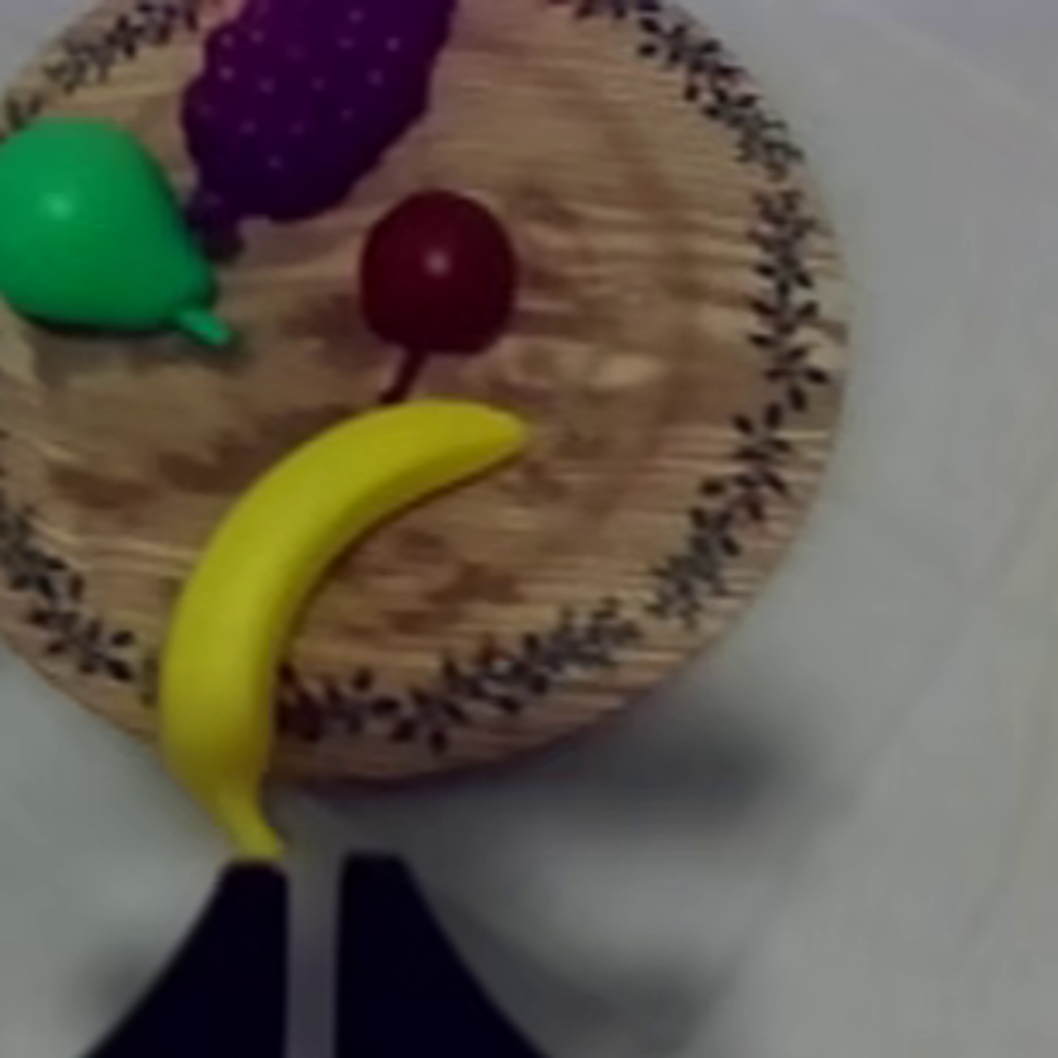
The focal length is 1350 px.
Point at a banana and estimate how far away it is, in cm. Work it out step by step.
Location: (415, 446)
Edge pixels: (190, 791), (417, 405)
Span in the image = √((417 − 190)² + (791 − 405)²) = 448 px
Real span ≈ 12.5 cm
Distance from the camera = focal length × real span / span in the image = 1350 × 12.5 / 448 = 37.7 cm
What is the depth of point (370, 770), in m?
0.377
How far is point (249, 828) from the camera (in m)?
0.362
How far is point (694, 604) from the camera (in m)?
0.378
